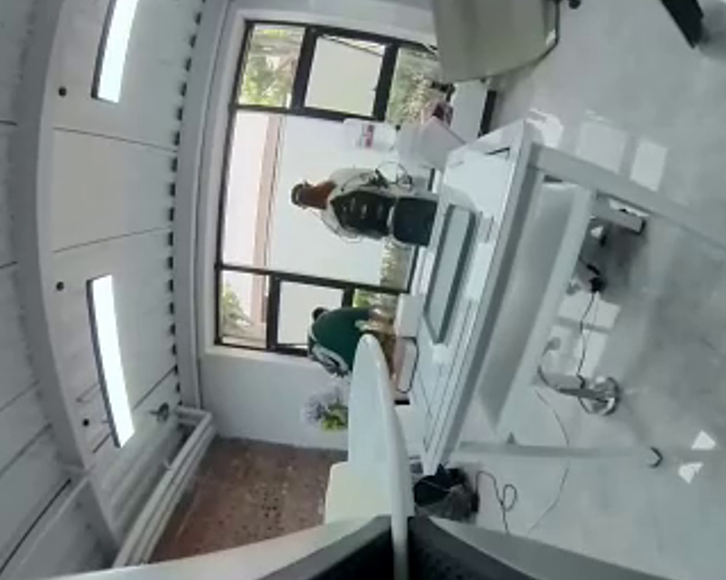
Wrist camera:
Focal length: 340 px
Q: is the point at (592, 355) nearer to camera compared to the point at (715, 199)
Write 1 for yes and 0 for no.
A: 0
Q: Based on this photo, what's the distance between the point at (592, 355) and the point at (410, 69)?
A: Best guess: 3.41 m.
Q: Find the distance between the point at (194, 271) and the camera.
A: It's roughly 3.60 m from the lens.
